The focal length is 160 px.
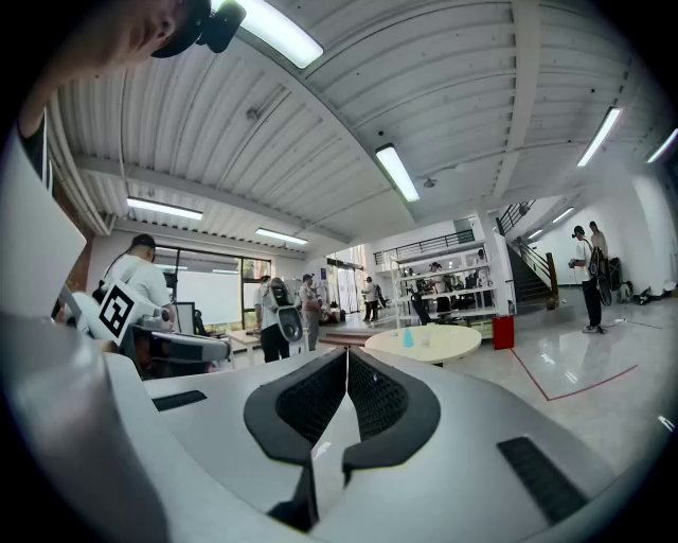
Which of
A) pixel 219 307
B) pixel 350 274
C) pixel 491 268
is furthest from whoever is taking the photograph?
pixel 350 274

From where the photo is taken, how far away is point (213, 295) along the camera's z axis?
3.355m

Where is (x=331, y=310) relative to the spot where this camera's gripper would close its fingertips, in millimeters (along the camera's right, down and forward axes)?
(-573, 1473, 5843)

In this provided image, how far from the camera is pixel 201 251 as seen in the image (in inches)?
127.07

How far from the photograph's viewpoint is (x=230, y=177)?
1725 millimetres

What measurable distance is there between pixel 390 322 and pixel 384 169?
13.599 feet

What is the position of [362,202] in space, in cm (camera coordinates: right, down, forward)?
(30.8, -127.1, 283.5)

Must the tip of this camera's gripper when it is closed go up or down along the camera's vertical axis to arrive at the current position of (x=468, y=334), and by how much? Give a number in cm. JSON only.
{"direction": "down", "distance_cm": 48.6}

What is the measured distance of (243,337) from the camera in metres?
1.912

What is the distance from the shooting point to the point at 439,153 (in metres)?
1.685

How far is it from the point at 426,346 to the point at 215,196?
10.164 ft

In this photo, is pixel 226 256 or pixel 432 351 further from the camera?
pixel 226 256

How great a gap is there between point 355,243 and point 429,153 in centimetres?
301.4

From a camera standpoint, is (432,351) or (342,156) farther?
(342,156)

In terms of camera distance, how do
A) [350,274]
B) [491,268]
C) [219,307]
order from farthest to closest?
1. [350,274]
2. [219,307]
3. [491,268]

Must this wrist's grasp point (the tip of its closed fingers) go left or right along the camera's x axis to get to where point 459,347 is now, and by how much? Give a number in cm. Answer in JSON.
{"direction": "right", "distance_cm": 78.2}

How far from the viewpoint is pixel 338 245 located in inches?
189.00

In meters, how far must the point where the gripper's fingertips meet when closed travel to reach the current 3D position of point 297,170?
2.345

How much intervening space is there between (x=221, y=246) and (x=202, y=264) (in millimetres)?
677

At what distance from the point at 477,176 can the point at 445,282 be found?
236.2 cm

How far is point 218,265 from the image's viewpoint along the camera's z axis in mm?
3566

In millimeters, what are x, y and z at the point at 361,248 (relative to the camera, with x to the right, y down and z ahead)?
(679, -942, 6936)

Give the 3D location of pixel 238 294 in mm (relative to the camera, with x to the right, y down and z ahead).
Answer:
(-2957, 665, 3886)

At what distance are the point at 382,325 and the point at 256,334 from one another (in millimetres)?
3506

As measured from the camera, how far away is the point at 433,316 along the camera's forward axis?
2.713 meters

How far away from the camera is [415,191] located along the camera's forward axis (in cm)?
201.1

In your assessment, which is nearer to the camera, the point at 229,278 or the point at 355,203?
the point at 355,203
